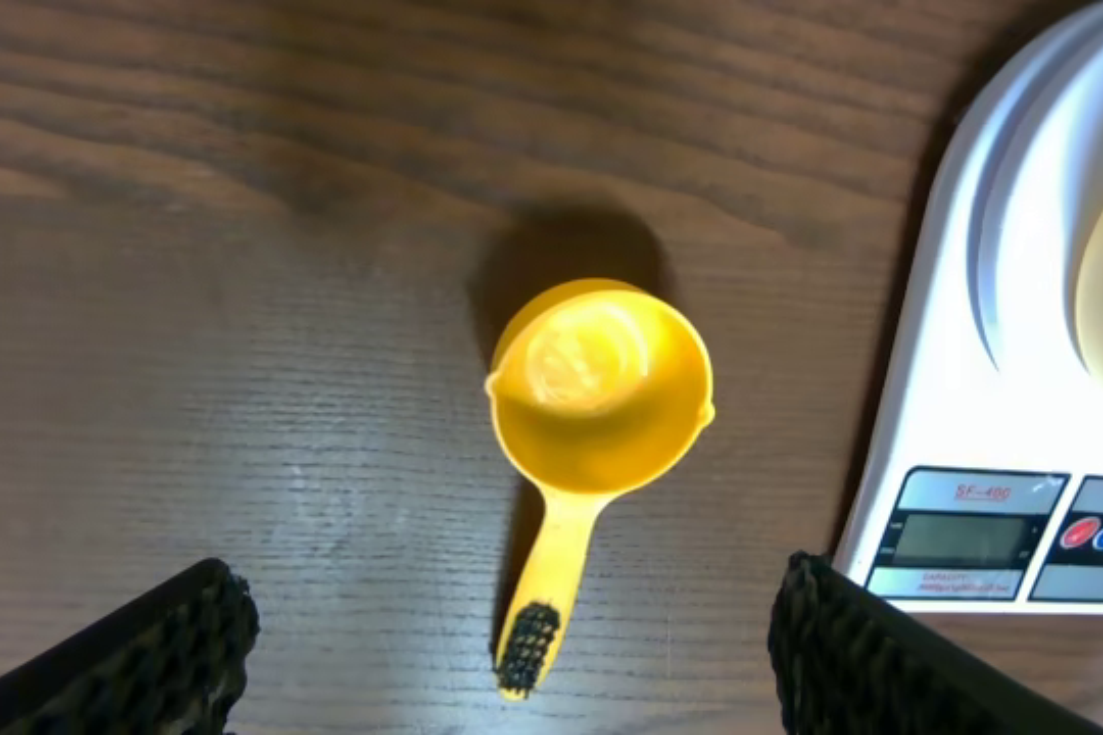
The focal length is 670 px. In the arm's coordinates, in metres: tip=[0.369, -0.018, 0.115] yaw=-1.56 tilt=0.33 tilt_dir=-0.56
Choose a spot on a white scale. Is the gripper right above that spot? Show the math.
White scale: pixel (1010, 513)
Where the gripper would land: (447, 403)
Error right in the image ≈ 0.202 m
Error up in the image ≈ -0.044 m
Image right, in the arm's axes = (cos(yaw), sin(yaw)) = (cos(-1.56), sin(-1.56)) = (0.011, -1.000)
Image up, in the arm's axes = (-sin(yaw), cos(yaw)) = (1.000, 0.011)
Move = error right × image right + error up × image up = 0.202 × (0.011, -1.000) + (-0.044) × (1.000, 0.011) = (-0.042, -0.202) m
New position = tip + move = (0.369, -0.018) + (-0.042, -0.202) = (0.327, -0.220) m
Length of the move = √((-0.042)² + (-0.202)²) = 0.206 m
Lined up (within 0.02 m)? 0.206 ≥ 0.02, so no
